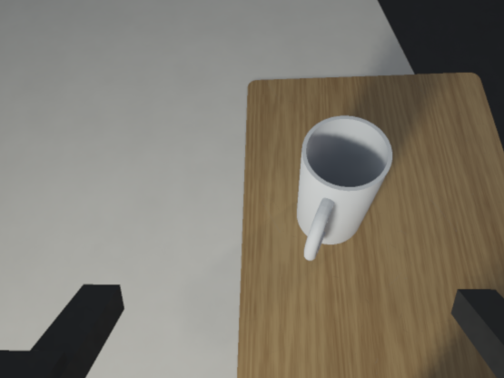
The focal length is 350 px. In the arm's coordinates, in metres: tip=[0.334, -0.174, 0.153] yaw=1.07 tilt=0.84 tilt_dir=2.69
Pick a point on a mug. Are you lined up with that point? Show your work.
Mug: pixel (340, 164)
Where the gripper would land if it went straight down: (285, 343)
Gap right in the picture ≈ 0.053 m
Gap up in the picture ≈ 0.153 m
Picture right, in the arm's axes = (cos(yaw), sin(yaw)) = (cos(1.07), sin(1.07)) = (0.480, 0.877)
Picture up, in the arm's axes = (-sin(yaw), cos(yaw)) = (-0.877, 0.480)
Move = gap right × picture right + gap up × picture up = 0.053 × (0.480, 0.877) + 0.153 × (-0.877, 0.480) = (-0.109, 0.120) m
New position = tip + move = (0.334, -0.174) + (-0.109, 0.120) = (0.225, -0.054) m
Distance to move = √((-0.109)² + 0.120²) = 0.162 m
Lined up (within 0.02 m)? 0.162 ≥ 0.02, so no
